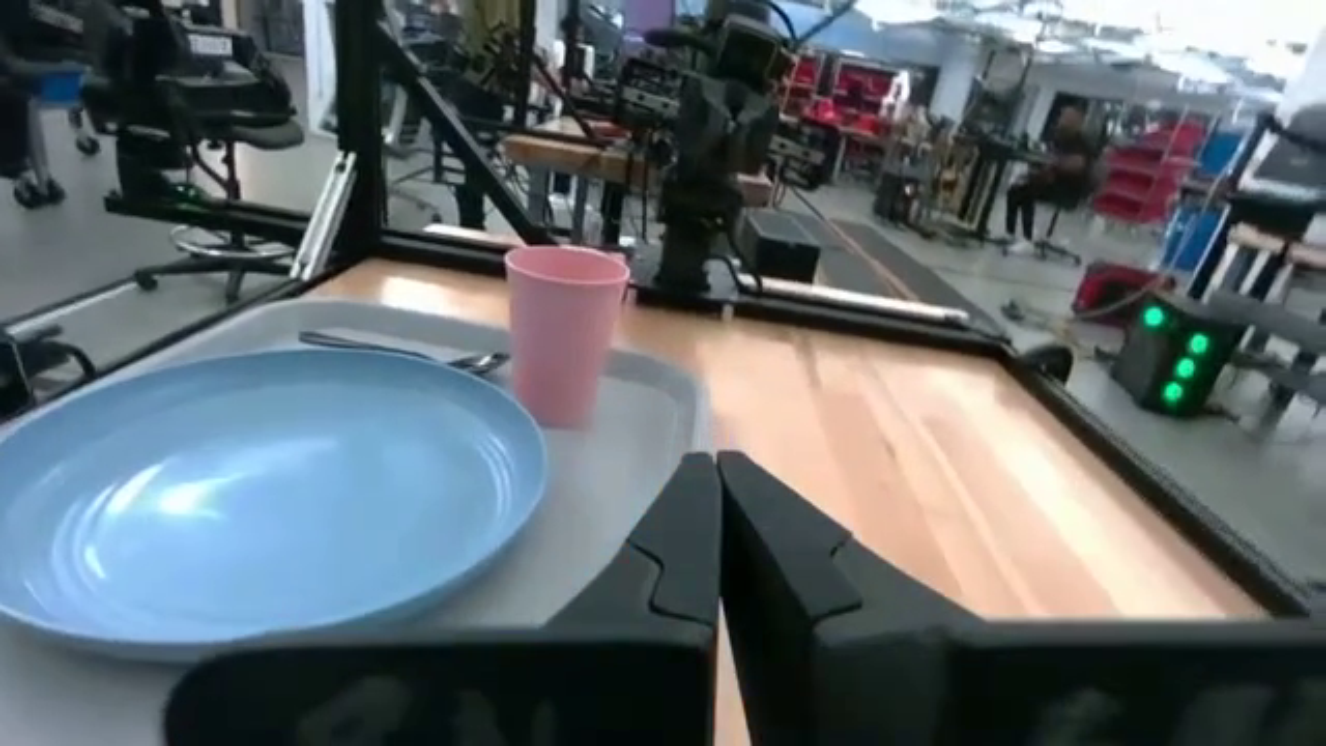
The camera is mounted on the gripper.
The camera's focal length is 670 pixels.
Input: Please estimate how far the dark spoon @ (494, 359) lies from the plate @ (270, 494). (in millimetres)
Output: That's roughly 220mm.
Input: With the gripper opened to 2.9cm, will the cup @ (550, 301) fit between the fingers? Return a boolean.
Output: false
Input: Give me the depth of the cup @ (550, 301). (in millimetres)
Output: About 415mm from the camera.
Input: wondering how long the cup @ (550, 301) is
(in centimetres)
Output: 12.6cm or so.
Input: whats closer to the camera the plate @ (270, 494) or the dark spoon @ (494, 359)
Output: Closer: the plate
